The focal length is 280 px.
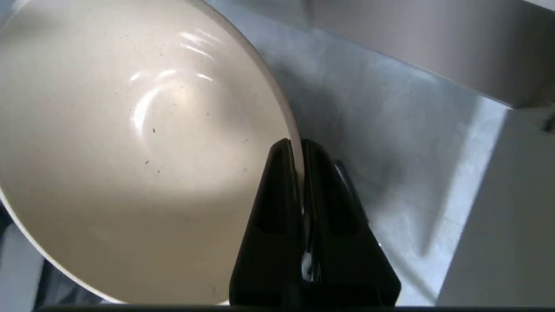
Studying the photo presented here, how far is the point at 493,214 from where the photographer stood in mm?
447

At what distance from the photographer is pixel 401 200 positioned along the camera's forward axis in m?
0.648

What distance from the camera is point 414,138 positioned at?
62.2 cm

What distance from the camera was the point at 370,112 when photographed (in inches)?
24.96

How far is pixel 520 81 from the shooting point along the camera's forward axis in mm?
470

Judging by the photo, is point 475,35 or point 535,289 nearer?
point 535,289

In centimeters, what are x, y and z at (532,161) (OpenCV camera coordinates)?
(36.1, 0.9, 39.5)

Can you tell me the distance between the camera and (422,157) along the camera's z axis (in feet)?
2.047

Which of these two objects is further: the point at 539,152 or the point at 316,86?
the point at 316,86

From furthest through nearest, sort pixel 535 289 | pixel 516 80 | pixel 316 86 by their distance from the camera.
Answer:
pixel 316 86, pixel 516 80, pixel 535 289

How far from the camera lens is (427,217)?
25.16 inches

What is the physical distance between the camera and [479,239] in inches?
18.36

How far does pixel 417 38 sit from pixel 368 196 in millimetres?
349

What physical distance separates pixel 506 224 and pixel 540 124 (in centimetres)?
15.2

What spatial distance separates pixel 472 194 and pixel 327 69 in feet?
1.371

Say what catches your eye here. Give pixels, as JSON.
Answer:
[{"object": "cream bowl", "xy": [130, 156]}]

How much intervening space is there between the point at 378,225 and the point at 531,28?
46.7cm

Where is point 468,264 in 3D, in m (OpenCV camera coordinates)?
(0.331, 0.189, 0.483)
